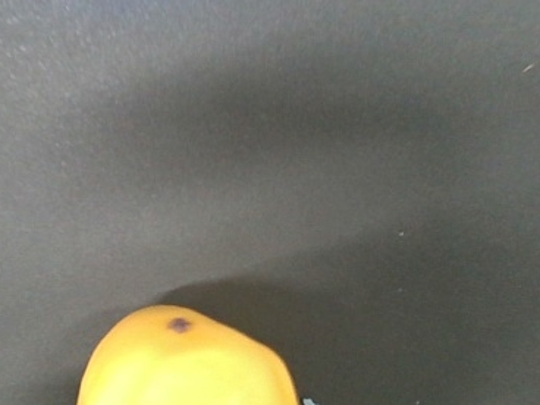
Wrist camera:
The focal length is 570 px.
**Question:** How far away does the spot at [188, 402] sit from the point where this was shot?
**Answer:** It's roughly 0.123 metres from the lens.

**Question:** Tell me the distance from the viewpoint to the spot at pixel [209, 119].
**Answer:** It's 0.155 metres away.

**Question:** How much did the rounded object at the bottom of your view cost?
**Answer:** Can't tell from the photo.

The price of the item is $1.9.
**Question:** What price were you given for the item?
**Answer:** $1.9

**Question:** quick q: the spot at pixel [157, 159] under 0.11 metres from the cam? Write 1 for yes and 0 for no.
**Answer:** 0

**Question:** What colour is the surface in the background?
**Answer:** The surface is dark grey.

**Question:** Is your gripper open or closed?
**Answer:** Can't tell, it isn't clearly visible.

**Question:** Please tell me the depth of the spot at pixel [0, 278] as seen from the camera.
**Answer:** The camera is 0.157 metres from the spot at pixel [0, 278].

